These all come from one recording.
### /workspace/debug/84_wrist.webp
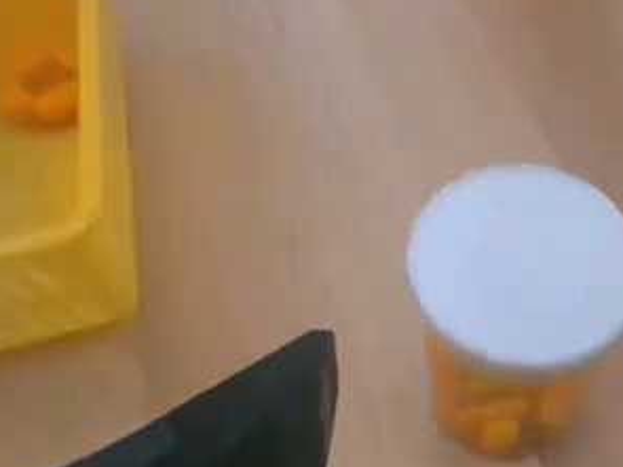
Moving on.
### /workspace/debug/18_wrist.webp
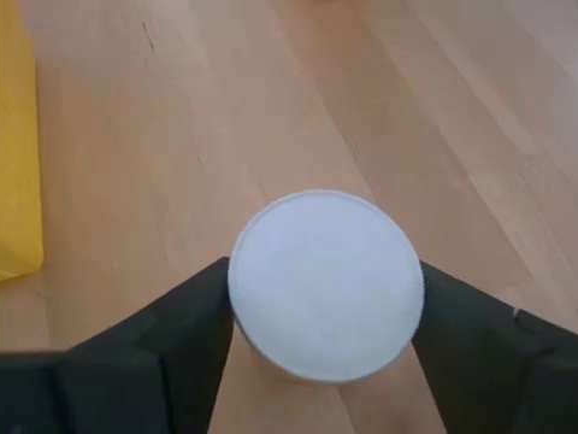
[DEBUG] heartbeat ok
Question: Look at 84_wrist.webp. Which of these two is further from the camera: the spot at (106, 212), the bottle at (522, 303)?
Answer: spot at (106, 212)

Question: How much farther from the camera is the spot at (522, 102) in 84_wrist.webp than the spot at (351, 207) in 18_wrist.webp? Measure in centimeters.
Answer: 13.6

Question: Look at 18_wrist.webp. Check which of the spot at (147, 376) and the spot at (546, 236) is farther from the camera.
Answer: spot at (546, 236)

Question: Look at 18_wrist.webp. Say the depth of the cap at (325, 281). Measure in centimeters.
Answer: 9.1

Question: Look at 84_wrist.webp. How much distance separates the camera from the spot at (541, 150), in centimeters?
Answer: 22.2

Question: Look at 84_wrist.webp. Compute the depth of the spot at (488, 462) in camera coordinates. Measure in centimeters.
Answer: 16.6

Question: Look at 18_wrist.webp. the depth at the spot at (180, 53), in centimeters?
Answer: 20.9

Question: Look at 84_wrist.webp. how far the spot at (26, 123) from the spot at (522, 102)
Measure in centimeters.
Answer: 17.1

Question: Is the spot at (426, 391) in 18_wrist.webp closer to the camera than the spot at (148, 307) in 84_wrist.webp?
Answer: Yes.

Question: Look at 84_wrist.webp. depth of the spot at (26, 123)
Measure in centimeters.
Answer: 25.9

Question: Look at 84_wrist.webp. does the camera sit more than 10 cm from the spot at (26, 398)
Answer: Yes.

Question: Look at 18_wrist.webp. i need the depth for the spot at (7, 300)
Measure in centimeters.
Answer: 14.5

